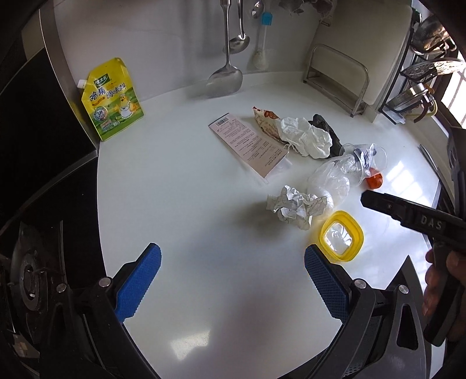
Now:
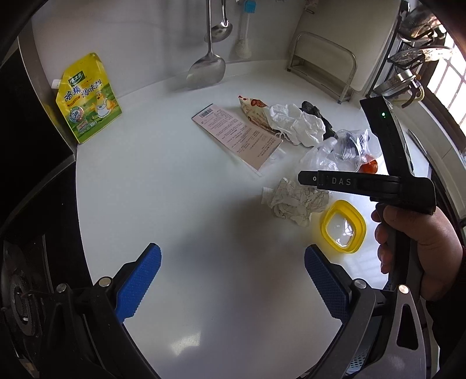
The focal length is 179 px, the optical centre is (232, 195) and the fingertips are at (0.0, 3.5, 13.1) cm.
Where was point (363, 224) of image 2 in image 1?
[360, 233]
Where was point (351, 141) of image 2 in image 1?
[356, 155]
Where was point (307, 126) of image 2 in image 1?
[314, 139]
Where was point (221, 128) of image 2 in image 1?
[235, 137]
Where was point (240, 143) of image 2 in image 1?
[250, 152]
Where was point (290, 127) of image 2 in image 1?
[298, 139]
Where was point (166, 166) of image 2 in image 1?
[182, 169]
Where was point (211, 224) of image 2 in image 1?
[218, 225]
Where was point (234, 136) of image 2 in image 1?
[245, 145]
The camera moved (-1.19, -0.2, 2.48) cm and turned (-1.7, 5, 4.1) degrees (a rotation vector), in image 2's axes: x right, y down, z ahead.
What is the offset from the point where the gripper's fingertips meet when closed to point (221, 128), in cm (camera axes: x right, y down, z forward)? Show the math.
In image 1: (235, 137)
Lens distortion: small
With the camera's turn undone = (235, 137) rotated by (1.7, -5, -4.1) degrees = (215, 131)
Disparity in x = 215 - 221 = -6 px, too small to triangulate
Depth by eye: about 29.0 cm
Right of the camera: about -2.0 cm
Down from the camera: about -11.4 cm
From the fingertips = (right, down, depth) - fingertips = (-2.0, -11.4, 29.0) - (0.0, 3.5, 13.1) = (-2.0, -14.9, 15.9) cm
Would closing now pinch that exact spot? no
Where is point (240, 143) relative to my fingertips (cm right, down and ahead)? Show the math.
In image 1: (250, 152)
Lens distortion: small
With the camera's turn undone = (250, 152) rotated by (1.7, -5, -4.1) degrees = (231, 146)
Disparity in x = 231 - 240 = -9 px, too small to triangulate
Depth by eye: about 27.2 cm
Right of the camera: about 1.1 cm
Down from the camera: about -8.1 cm
From the fingertips = (right, down, depth) - fingertips = (1.1, -8.1, 27.2) - (0.0, 3.5, 13.1) = (1.1, -11.6, 14.1) cm
Would closing now pinch that exact spot? no
